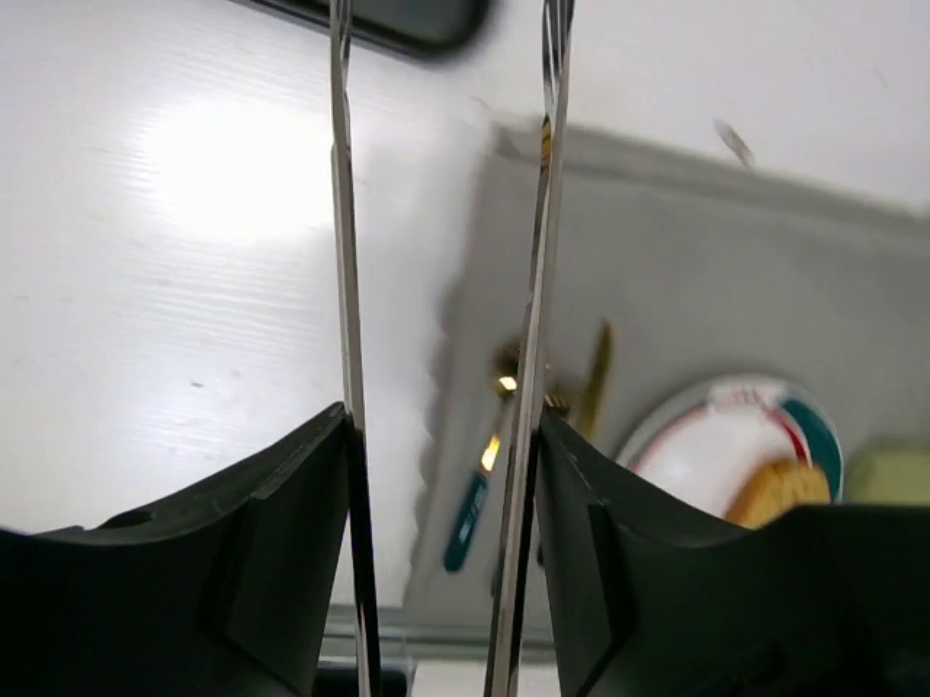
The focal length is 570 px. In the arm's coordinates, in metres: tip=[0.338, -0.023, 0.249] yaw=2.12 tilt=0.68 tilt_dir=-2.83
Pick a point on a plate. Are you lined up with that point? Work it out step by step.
Plate: pixel (702, 443)
Going straight down, the gripper lands at: (393, 299)
Gap right in the image ≈ 0.230 m
Gap up in the image ≈ -0.114 m
Image right, in the arm's axes = (cos(yaw), sin(yaw)) = (cos(2.12), sin(2.12)) = (-0.522, 0.853)
Image up, in the arm's axes = (-sin(yaw), cos(yaw)) = (-0.853, -0.522)
Move = gap right × image right + gap up × image up = 0.230 × (-0.522, 0.853) + (-0.114) × (-0.853, -0.522) = (-0.023, 0.256) m
Target = tip + move = (0.338, -0.023) + (-0.023, 0.256) = (0.315, 0.233) m
Length of the move = √((-0.023)² + 0.256²) = 0.257 m
Lined up (within 0.02 m)? 0.257 ≥ 0.02, so no
